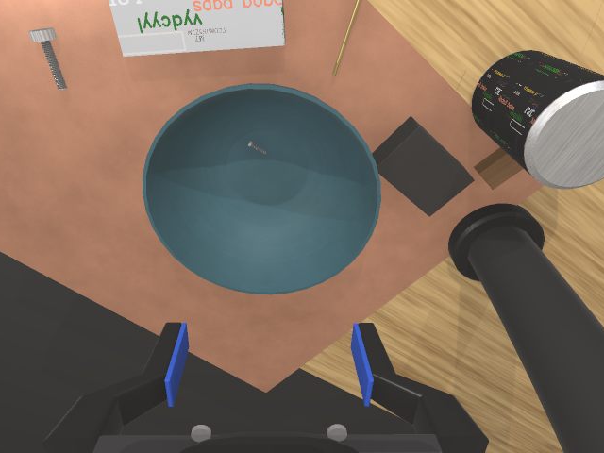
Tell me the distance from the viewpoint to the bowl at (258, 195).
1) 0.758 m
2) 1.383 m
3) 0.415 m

3)

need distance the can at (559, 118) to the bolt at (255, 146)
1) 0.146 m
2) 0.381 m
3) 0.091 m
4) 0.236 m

4)

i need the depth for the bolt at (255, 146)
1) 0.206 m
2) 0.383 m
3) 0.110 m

2)

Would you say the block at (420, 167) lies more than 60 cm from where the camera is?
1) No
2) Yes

1)

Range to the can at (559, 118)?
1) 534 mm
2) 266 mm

2)

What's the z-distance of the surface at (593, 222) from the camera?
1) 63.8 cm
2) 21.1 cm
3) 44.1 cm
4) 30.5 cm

3)

